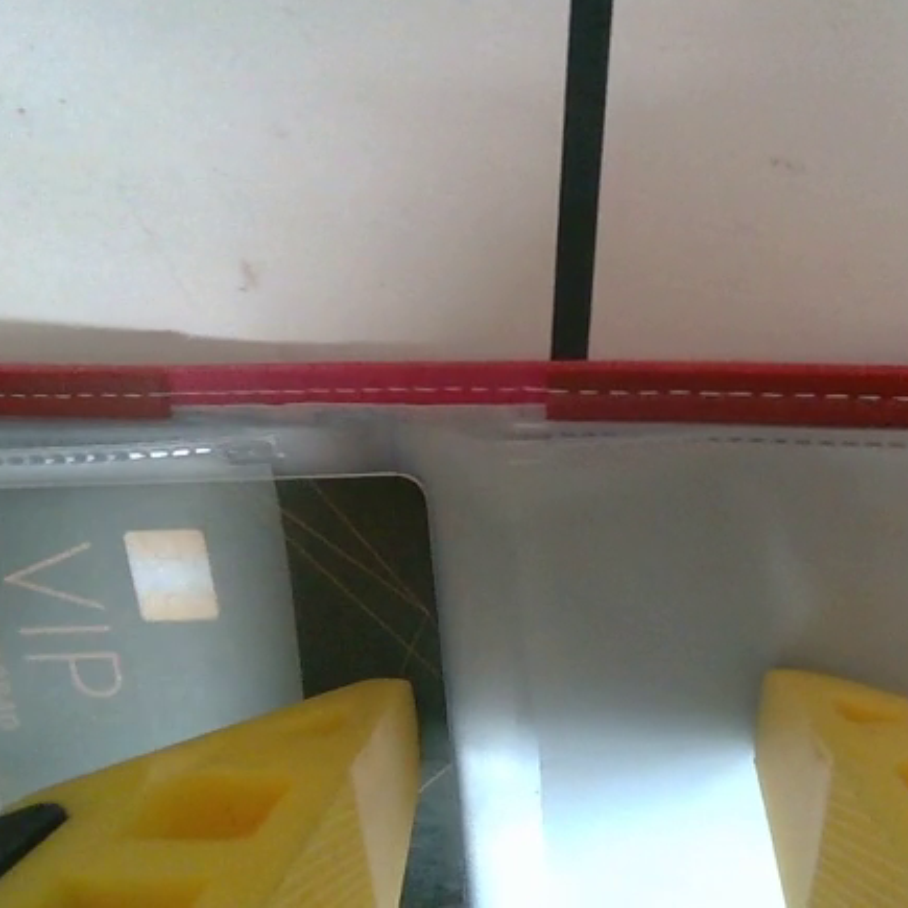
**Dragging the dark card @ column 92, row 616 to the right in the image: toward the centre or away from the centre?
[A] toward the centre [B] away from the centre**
[A] toward the centre

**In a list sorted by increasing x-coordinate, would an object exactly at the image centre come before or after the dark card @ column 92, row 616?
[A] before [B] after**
[B] after

